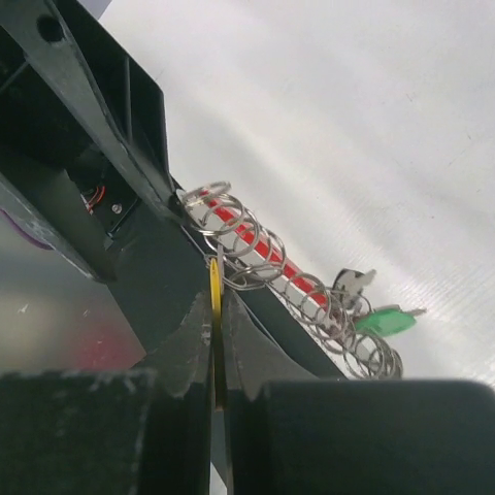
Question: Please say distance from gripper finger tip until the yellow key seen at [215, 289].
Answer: 0.020 m

